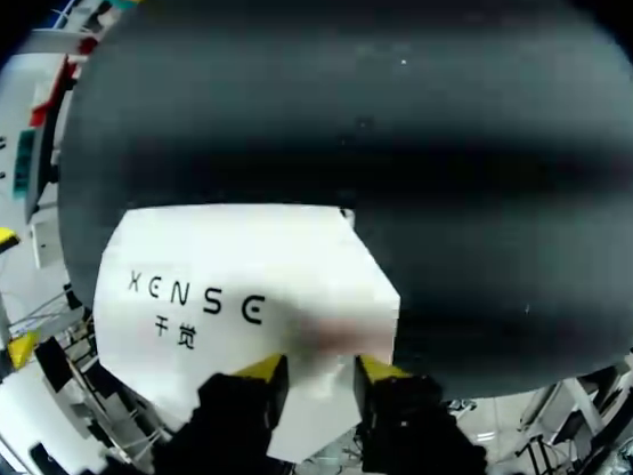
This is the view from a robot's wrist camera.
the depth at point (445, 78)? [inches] ~5.1 inches
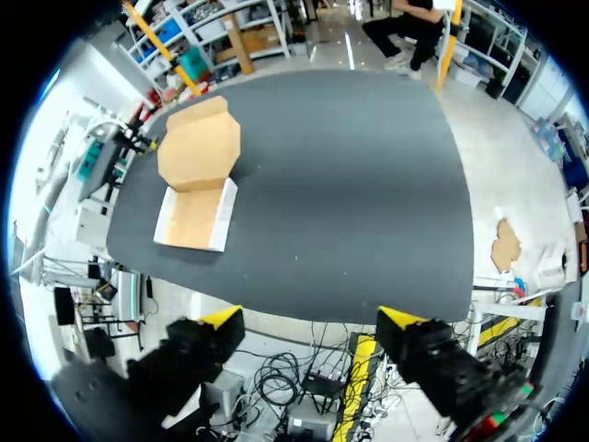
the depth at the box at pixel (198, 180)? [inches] ~14.2 inches
